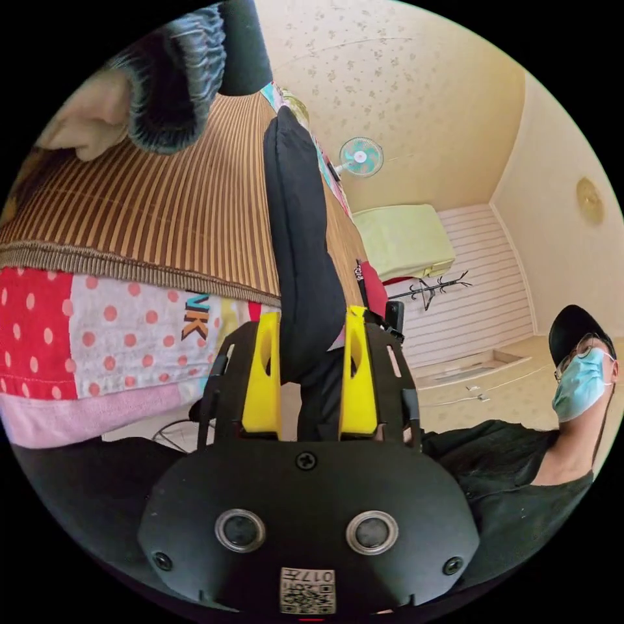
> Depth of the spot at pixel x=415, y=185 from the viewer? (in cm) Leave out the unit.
185.5
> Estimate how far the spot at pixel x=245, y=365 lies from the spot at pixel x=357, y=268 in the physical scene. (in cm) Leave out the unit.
99.6
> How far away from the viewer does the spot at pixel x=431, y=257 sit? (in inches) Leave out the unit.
82.5
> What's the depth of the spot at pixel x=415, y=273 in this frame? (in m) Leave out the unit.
2.345
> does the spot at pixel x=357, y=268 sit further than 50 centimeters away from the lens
Yes
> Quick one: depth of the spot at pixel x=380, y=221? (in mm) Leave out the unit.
2294
